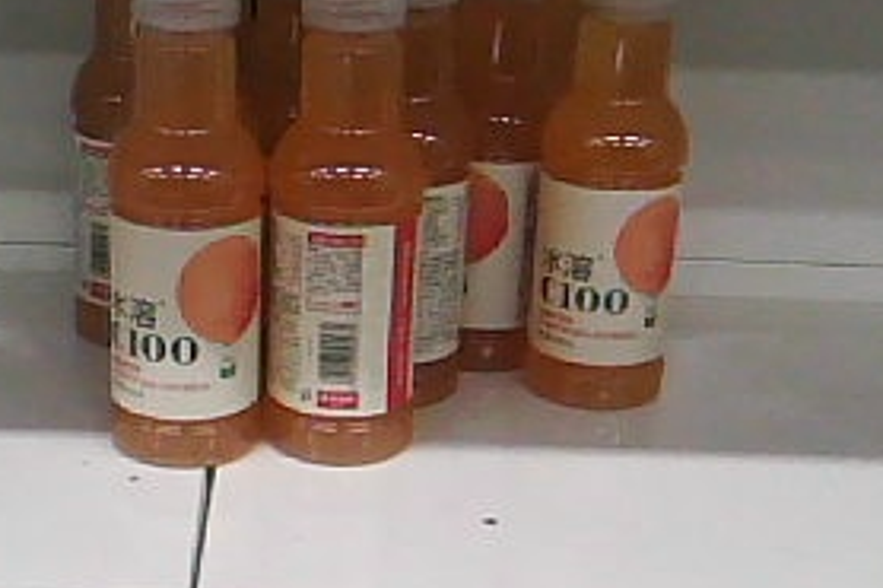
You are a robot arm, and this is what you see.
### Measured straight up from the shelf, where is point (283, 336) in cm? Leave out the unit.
5.4

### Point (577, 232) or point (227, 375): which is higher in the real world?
point (577, 232)

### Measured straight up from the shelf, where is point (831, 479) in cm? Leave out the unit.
0.0

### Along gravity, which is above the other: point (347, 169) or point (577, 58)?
point (577, 58)

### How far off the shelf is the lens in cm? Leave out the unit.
29.8

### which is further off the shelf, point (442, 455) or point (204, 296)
point (204, 296)

